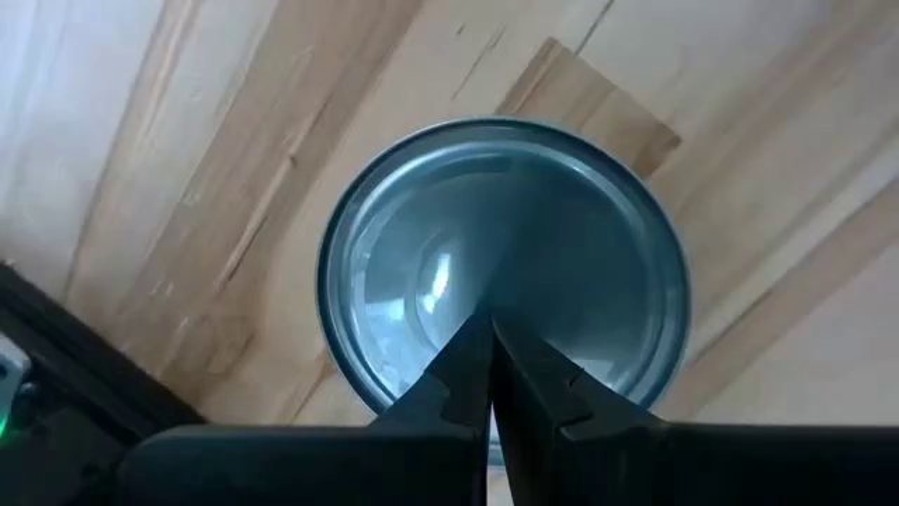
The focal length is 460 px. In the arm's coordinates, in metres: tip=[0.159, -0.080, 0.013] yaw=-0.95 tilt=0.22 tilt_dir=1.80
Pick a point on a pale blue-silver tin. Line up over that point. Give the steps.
Pale blue-silver tin: at (464, 253)
Where the gripper would land: (506, 293)
Offset right in the picture ≈ -0.011 m
Offset up in the picture ≈ 0.015 m
Picture right, in the arm's axes = (cos(yaw), sin(yaw)) = (cos(-0.95), sin(-0.95)) = (0.582, -0.813)
Picture up, in the arm's axes = (-sin(yaw), cos(yaw)) = (0.813, 0.582)
Move = offset right · picture right + offset up · picture up = -0.011 · (0.582, -0.813) + 0.015 · (0.813, 0.582) = (0.006, 0.018) m
Target = tip + move = (0.159, -0.080) + (0.006, 0.018) = (0.165, -0.062) m
Length of the move = √(0.006² + 0.018²) = 0.019 m
Lined up before moving (within 0.02 m)? 0.019 < 0.02, so yes
